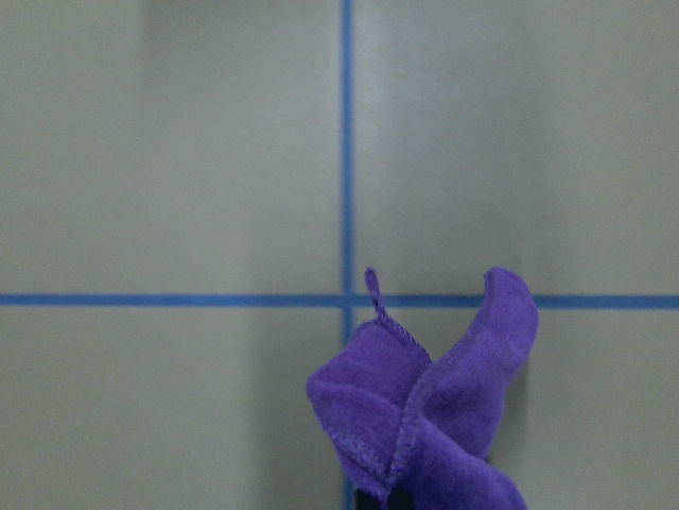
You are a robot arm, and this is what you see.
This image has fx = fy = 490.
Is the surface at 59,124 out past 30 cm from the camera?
Yes.
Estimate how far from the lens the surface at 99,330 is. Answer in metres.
0.396 m.
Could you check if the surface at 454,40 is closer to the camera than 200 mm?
No.
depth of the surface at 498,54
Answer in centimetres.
39.3 cm.
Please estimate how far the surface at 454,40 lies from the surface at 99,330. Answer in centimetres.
37.2 cm.
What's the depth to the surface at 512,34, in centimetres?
39.5 cm.
